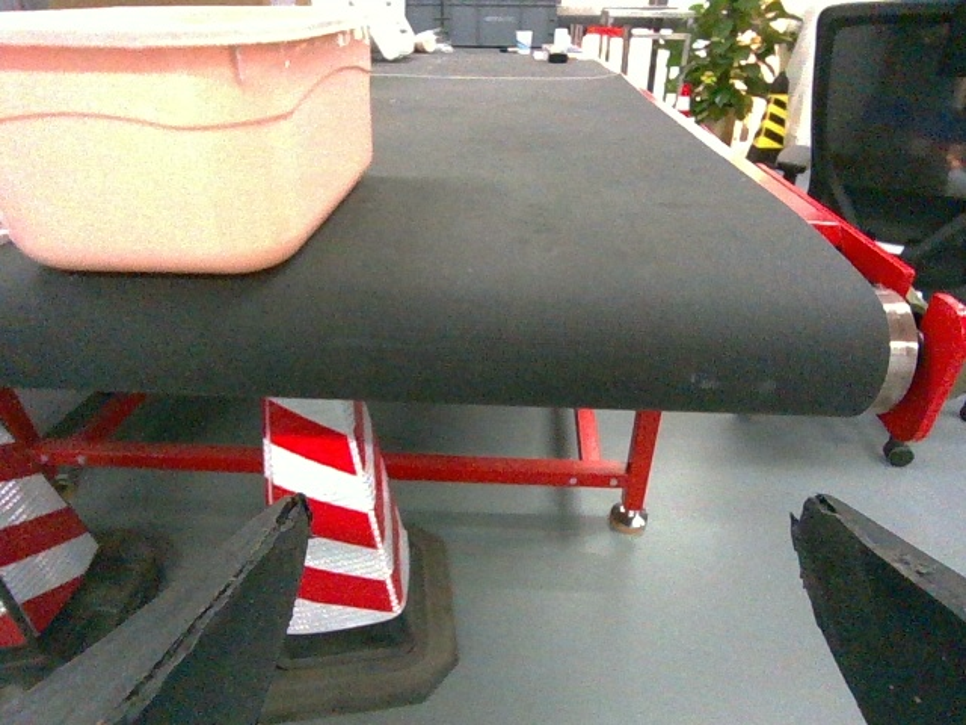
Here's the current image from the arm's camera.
How far away along the pointing direction is the box at (178, 139) from the gripper fingertips?
A: 16cm B: 27cm C: 48cm
B
What direction, left or right, puts the gripper in line with the box at (178, 139)?
A: left B: right
A
In the wrist camera image, does the gripper need to move up or down to point straight at the box at (178, 139)?
A: down B: up
B
